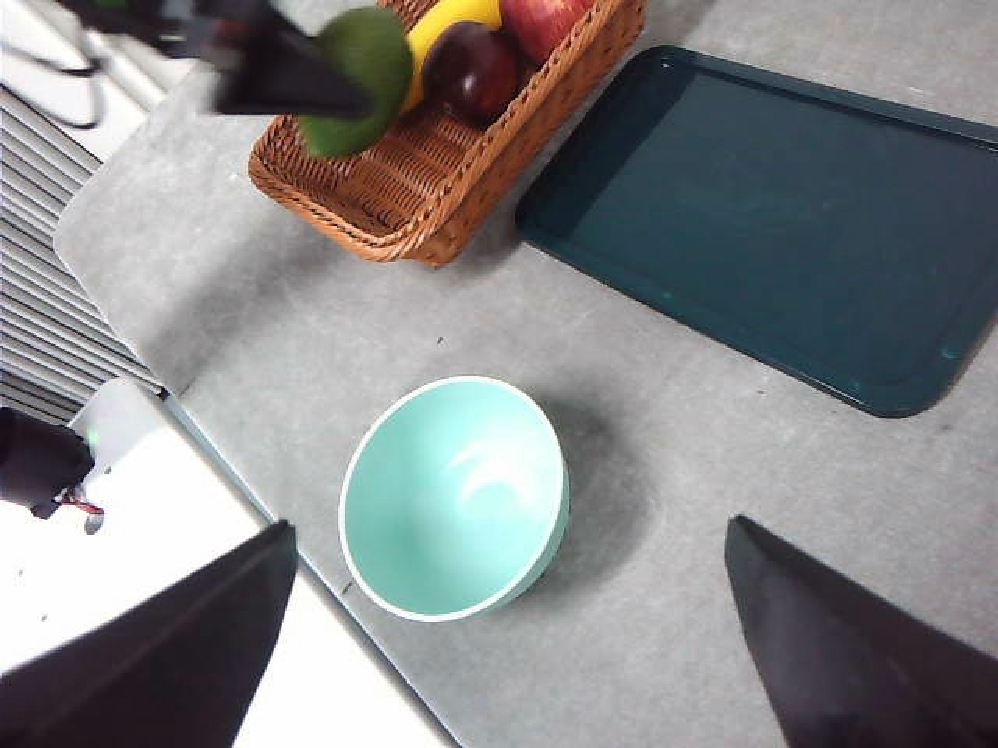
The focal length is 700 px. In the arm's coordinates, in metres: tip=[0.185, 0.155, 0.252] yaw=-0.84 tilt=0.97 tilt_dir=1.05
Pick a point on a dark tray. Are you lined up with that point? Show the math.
Dark tray: pixel (764, 218)
Where the gripper would land, going straight down: (733, 689)
Gap right in the image: about 0.055 m
Gap up in the image: about 0.235 m
Image right, in the arm's axes = (cos(yaw), sin(yaw)) = (cos(-0.84), sin(-0.84)) = (0.667, -0.745)
Image up, in the arm's axes = (-sin(yaw), cos(yaw)) = (0.745, 0.667)
Move = gap right * image right + gap up * image up = 0.055 * (0.667, -0.745) + 0.235 * (0.745, 0.667) = (0.212, 0.116) m
Goal = tip + move = (0.185, 0.155) + (0.212, 0.116) = (0.397, 0.271) m
Distance to move = sqrt(0.212^2 + 0.116^2) = 0.242 m
Lined up (within 0.02 m)? 0.242 >= 0.02, so no
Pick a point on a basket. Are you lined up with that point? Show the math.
Basket: pixel (423, 173)
Where the gripper would land, going straight down: (733, 689)
Gap right in the image: about -0.164 m
Gap up in the image: about 0.351 m
Image right, in the arm's axes = (cos(yaw), sin(yaw)) = (cos(-0.84), sin(-0.84)) = (0.667, -0.745)
Image up, in the arm's axes = (-sin(yaw), cos(yaw)) = (0.745, 0.667)
Move = gap right * image right + gap up * image up = -0.164 * (0.667, -0.745) + 0.351 * (0.745, 0.667) = (0.152, 0.356) m
Goal = tip + move = (0.185, 0.155) + (0.152, 0.356) = (0.337, 0.511) m
Distance to move = sqrt(0.152^2 + 0.356^2) = 0.387 m
Lined up (within 0.02 m)? 0.387 >= 0.02, so no
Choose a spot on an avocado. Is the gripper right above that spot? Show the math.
Avocado: pixel (360, 70)
Where the gripper would land, going straight down: (733, 689)
Gap right in the image: about -0.147 m
Gap up in the image: about 0.332 m
Image right, in the arm's axes = (cos(yaw), sin(yaw)) = (cos(-0.84), sin(-0.84)) = (0.667, -0.745)
Image up, in the arm's axes = (-sin(yaw), cos(yaw)) = (0.745, 0.667)
Move = gap right * image right + gap up * image up = -0.147 * (0.667, -0.745) + 0.332 * (0.745, 0.667) = (0.149, 0.331) m
Goal = tip + move = (0.185, 0.155) + (0.149, 0.331) = (0.334, 0.486) m
Distance to move = sqrt(0.149^2 + 0.331^2) = 0.363 m
Lined up (within 0.02 m)? 0.363 >= 0.02, so no
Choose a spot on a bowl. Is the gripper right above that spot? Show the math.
Bowl: pixel (454, 499)
Where the gripper would land, going straight down: (733, 689)
Gap right in the image: about -0.134 m
Gap up in the image: about 0.100 m
Image right, in the arm's axes = (cos(yaw), sin(yaw)) = (cos(-0.84), sin(-0.84)) = (0.667, -0.745)
Image up, in the arm's axes = (-sin(yaw), cos(yaw)) = (0.745, 0.667)
Move = gap right * image right + gap up * image up = -0.134 * (0.667, -0.745) + 0.100 * (0.745, 0.667) = (-0.015, 0.167) m
Goal = tip + move = (0.185, 0.155) + (-0.015, 0.167) = (0.170, 0.322) m
Distance to move = sqrt((-0.015)^2 + 0.167^2) = 0.168 m
Lined up (within 0.02 m)? 0.168 >= 0.02, so no
